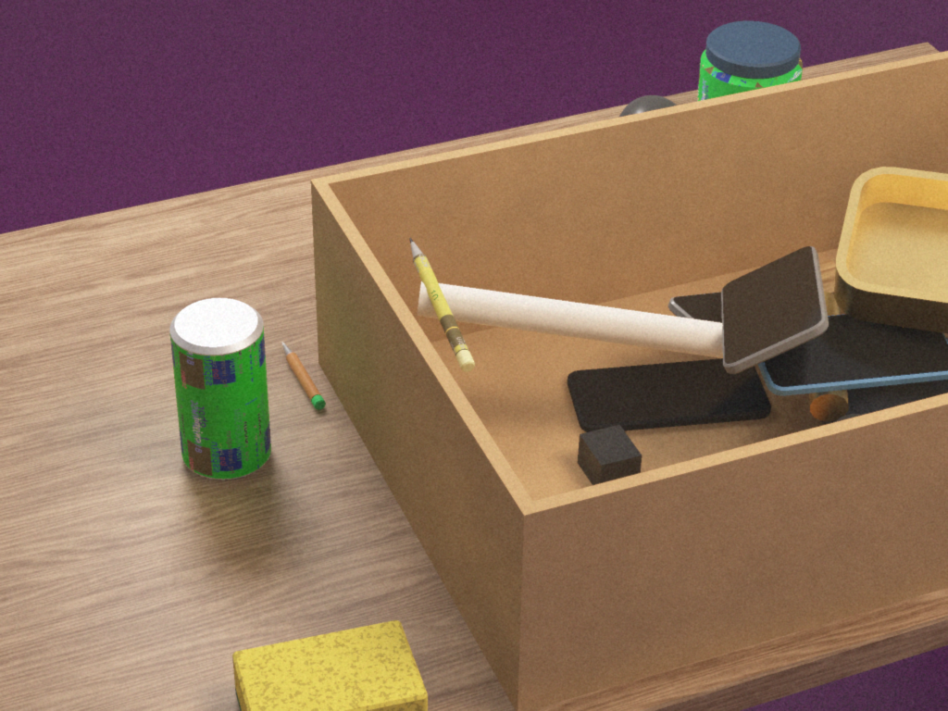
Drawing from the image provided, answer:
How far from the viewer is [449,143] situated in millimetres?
1892

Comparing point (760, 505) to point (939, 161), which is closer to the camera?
point (760, 505)

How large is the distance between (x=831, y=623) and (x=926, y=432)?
158mm

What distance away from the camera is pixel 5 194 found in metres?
3.134

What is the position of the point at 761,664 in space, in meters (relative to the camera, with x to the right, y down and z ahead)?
(0.190, 0.204, 1.368)

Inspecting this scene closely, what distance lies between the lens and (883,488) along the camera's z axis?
1.341 m

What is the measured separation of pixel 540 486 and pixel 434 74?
2.020 metres

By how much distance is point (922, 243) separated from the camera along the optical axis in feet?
4.980

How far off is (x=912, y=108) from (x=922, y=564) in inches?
17.99

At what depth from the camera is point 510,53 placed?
11.494 feet

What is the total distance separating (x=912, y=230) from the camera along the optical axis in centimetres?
152.6

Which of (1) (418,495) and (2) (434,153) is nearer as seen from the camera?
(1) (418,495)

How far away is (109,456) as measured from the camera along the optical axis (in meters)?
1.532

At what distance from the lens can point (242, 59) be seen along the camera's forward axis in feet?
11.404

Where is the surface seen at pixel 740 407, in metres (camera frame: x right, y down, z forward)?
(0.202, 0.040, 1.568)

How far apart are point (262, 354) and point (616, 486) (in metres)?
0.332

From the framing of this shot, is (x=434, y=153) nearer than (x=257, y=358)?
No
